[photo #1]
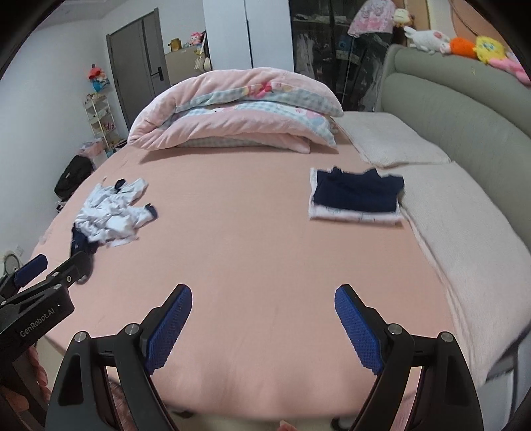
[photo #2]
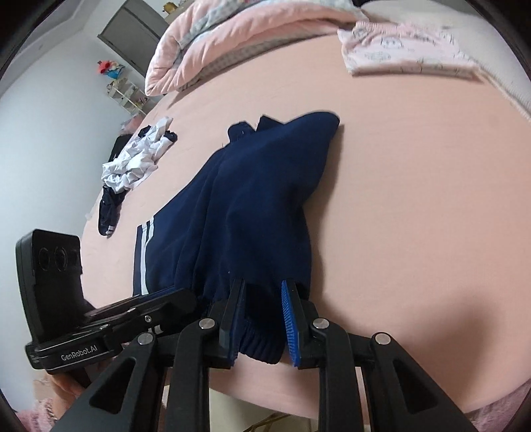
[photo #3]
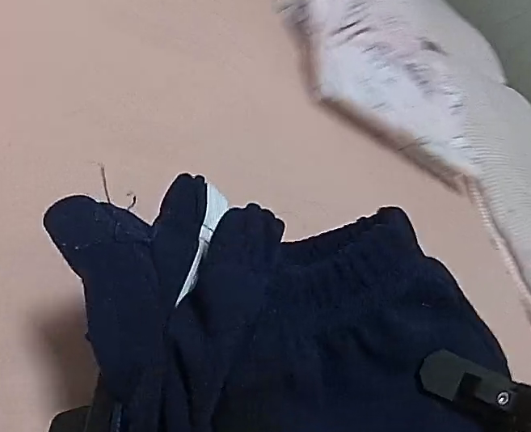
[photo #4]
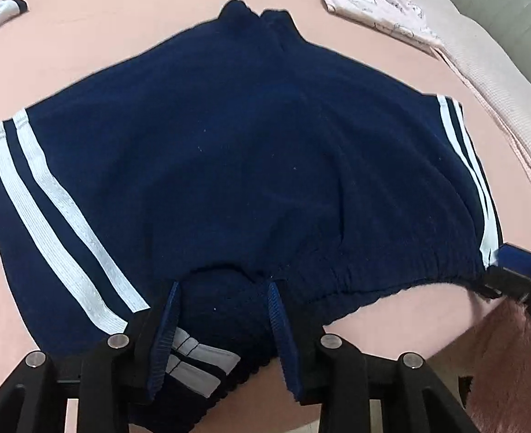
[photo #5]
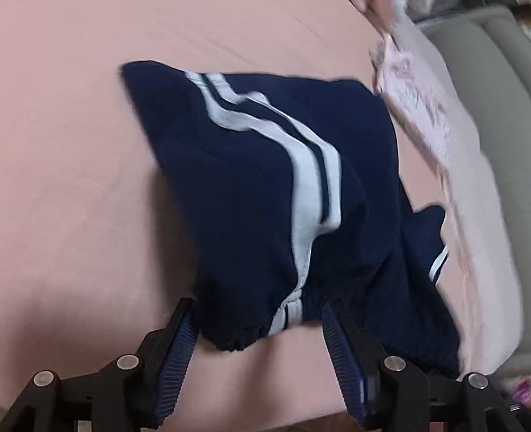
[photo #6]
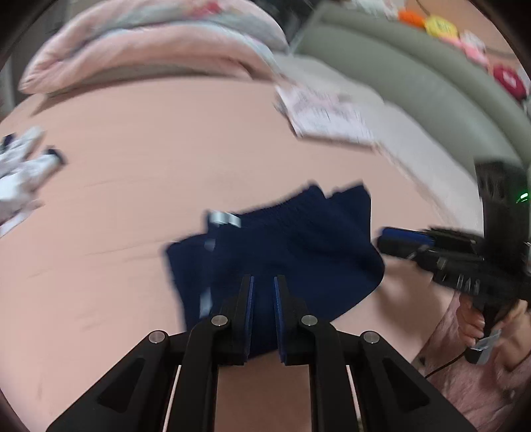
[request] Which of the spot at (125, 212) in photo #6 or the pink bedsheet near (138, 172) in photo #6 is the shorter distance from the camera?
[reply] spot at (125, 212) in photo #6
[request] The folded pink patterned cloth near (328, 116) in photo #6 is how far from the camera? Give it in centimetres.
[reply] 41.8
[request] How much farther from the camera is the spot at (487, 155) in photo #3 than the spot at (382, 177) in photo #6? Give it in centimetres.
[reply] 19.3
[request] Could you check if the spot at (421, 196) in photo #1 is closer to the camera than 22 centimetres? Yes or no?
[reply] No
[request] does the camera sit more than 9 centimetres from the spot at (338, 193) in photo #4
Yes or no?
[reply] Yes
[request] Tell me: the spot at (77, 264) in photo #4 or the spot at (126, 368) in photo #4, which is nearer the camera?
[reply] spot at (126, 368) in photo #4
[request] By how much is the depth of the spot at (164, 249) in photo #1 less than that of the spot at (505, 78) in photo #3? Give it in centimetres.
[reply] 39.0
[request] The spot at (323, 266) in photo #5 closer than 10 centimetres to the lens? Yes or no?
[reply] No
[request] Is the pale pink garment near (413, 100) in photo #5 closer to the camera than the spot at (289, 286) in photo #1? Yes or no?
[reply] No
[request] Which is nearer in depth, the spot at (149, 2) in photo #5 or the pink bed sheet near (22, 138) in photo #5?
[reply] pink bed sheet near (22, 138) in photo #5
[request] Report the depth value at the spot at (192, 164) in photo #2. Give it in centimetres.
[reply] 32.0
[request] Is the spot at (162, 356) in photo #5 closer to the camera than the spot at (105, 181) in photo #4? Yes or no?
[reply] Yes
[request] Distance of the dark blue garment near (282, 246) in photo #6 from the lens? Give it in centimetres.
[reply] 19.0
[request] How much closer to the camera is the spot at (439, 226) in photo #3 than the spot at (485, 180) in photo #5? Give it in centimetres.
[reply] 22.9
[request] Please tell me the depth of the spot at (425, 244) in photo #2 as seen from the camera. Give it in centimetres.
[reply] 10.9
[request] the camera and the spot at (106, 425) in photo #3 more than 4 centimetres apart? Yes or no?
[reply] Yes
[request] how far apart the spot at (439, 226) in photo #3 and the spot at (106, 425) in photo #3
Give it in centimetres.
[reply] 39.3
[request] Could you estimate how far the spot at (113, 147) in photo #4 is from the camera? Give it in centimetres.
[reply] 13.9
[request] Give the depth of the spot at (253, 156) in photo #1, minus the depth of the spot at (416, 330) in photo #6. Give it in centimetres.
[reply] 53.2
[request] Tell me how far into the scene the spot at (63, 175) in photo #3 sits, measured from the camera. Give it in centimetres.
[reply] 18.7
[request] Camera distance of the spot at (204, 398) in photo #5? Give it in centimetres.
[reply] 12.6
